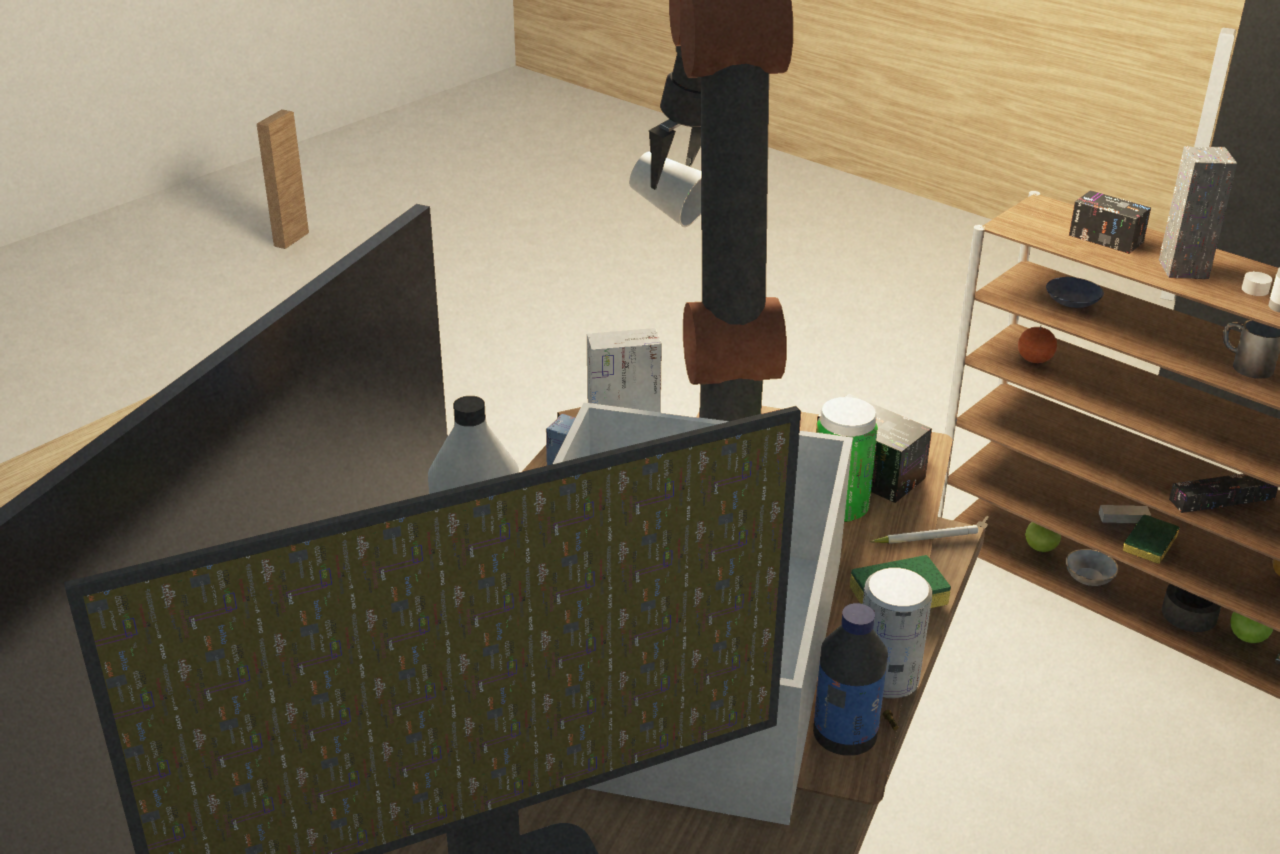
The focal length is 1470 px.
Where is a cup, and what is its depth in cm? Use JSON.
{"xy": [670, 189], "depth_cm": 209.1}
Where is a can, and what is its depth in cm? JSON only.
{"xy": [900, 625], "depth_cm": 143.4}
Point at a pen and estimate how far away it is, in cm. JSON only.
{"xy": [928, 535], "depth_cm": 170.9}
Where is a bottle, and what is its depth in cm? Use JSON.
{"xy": [850, 684], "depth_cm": 137.6}
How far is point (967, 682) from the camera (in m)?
2.81
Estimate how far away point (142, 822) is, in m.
1.03
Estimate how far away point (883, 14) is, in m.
4.51
